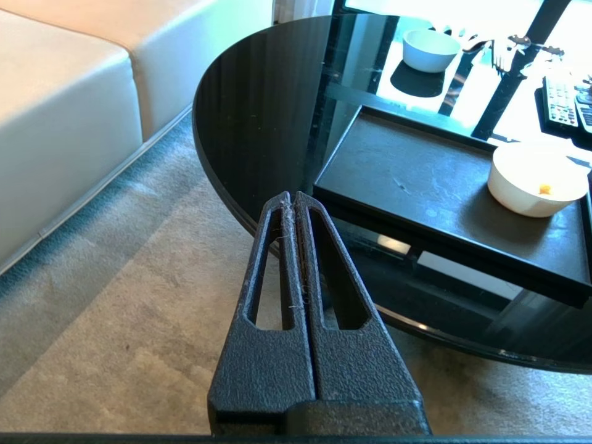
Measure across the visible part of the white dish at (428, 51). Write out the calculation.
True size: about 11.8 cm
Opposite edges: (402, 51), (459, 51)
Size in pixels = 459 - 402 = 57 px
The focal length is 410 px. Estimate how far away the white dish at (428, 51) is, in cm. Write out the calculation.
Distance from the camera = focal length * true size / size in pixels = 410 * 11.8 / 57 = 84.9 cm
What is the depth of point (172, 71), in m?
1.08
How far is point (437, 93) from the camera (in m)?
0.78
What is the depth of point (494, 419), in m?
0.79
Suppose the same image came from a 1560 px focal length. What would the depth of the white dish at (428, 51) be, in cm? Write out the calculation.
Distance from the camera = focal length * true size / size in pixels = 1560 * 11.8 / 57 = 322.9 cm
